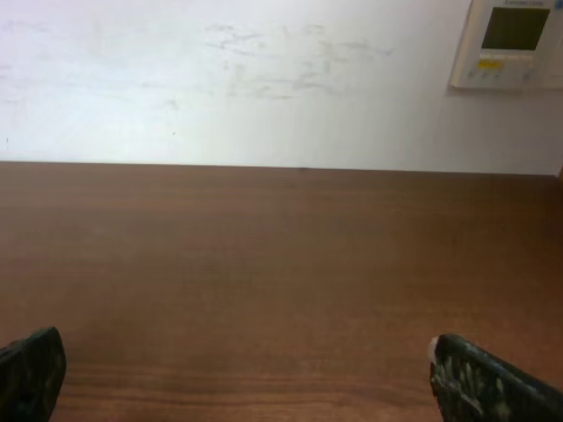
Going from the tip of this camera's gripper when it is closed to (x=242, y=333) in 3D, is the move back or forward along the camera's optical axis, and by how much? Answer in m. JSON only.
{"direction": "forward", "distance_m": 0.226}

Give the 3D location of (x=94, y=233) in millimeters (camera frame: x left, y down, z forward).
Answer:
(219, 27, 428)

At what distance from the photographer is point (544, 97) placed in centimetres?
62.3

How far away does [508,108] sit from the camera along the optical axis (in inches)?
24.64

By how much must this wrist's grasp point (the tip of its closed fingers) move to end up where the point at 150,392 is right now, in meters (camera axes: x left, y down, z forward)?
(0.086, 0.095, 0.170)

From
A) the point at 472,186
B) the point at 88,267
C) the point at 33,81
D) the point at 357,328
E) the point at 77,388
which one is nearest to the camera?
the point at 77,388

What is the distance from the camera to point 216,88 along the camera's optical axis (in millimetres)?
564

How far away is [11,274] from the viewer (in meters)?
0.354

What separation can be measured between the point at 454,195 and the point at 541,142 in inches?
8.03

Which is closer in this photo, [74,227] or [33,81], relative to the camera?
[74,227]

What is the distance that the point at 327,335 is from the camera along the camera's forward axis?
0.328 m

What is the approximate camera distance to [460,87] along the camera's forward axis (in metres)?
0.593

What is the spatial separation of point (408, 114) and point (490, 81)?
0.400 feet

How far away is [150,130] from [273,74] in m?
0.210

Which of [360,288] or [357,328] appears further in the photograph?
[360,288]

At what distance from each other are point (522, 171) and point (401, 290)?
44.5 cm

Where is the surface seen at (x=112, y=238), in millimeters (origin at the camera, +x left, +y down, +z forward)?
(194, 32, 422)

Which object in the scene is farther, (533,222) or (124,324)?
(533,222)

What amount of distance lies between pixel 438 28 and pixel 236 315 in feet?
1.610

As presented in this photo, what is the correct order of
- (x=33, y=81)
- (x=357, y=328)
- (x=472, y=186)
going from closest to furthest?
(x=357, y=328)
(x=33, y=81)
(x=472, y=186)

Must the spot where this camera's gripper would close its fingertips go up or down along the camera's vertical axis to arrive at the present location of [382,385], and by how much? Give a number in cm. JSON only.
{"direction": "down", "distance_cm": 9.6}

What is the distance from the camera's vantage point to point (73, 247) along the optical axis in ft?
1.313

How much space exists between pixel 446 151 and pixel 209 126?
393 mm

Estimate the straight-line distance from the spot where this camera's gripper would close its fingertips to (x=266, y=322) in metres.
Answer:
0.247

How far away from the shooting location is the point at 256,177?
597 mm

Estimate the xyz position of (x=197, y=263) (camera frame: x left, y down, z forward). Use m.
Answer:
(0.089, 0.055, 0.397)

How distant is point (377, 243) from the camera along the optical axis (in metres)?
0.461
